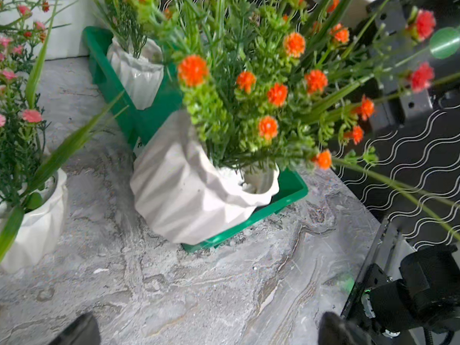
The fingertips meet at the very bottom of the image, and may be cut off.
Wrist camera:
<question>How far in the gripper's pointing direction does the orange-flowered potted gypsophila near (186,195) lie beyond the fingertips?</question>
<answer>Approximately 8.9 cm</answer>
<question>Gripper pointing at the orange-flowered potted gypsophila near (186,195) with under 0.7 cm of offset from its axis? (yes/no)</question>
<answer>No</answer>
